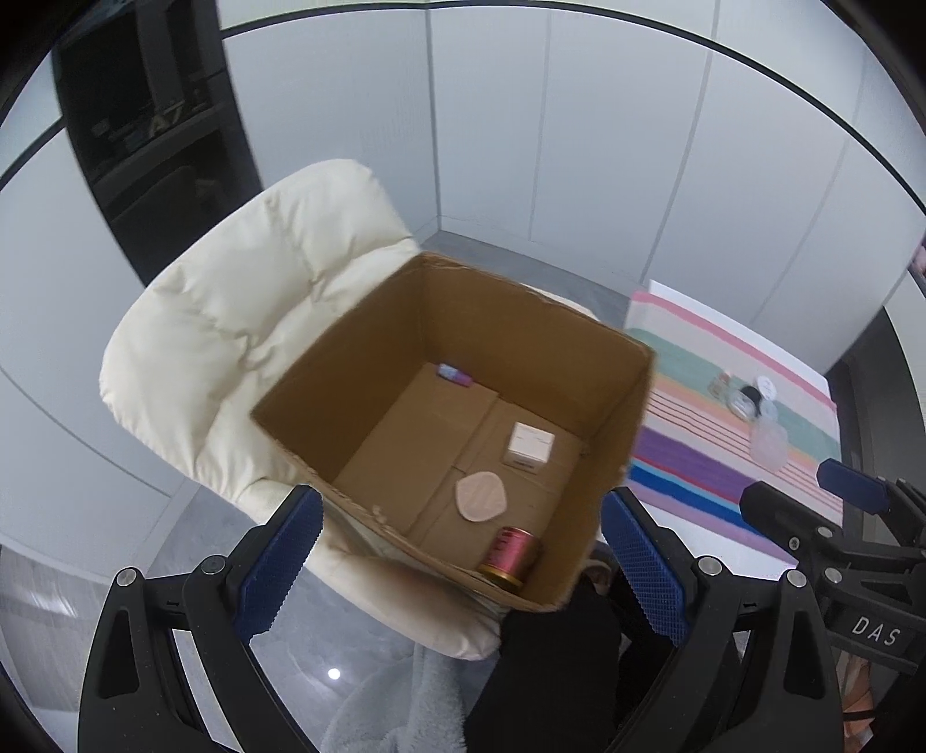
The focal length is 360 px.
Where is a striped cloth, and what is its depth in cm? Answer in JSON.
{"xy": [689, 458], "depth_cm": 43.8}
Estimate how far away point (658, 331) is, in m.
0.567
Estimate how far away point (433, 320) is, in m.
0.483
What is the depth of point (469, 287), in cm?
40.4
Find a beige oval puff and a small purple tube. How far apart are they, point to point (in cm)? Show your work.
Beige oval puff: pixel (481, 496), depth ≈ 44.1 cm
Small purple tube: pixel (455, 374), depth ≈ 53.9 cm
Gap in the image plane ≈ 16.3 cm
Depth gap = 53.9 − 44.1 = 9.8 cm
Straight-line distance = √(gap in the image plane² + depth gap²) = √(16.3² + 9.8²) = 19.0 cm
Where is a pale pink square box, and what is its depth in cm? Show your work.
Position in the image: (530, 443)
Opposite edges: (508, 441), (549, 456)
Span in the image = √((549 − 508)² + (456 − 441)²) = 44 px
Real span ≈ 5.5 cm
Distance from the camera = focal length × real span / span in the image = 360 × 5.5 / 44 = 45.0 cm
